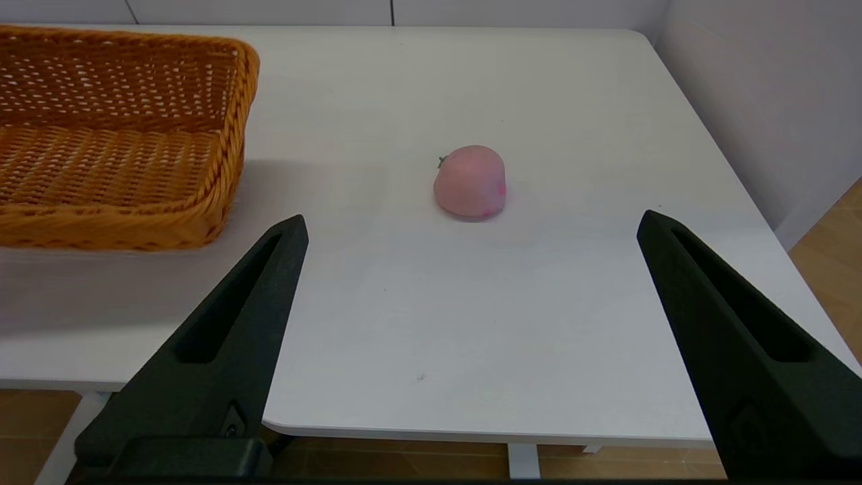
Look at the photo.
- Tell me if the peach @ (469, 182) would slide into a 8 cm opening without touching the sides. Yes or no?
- Yes.
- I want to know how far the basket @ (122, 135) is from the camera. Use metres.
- 0.422 m.
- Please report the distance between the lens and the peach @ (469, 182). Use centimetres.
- 34.3 cm.
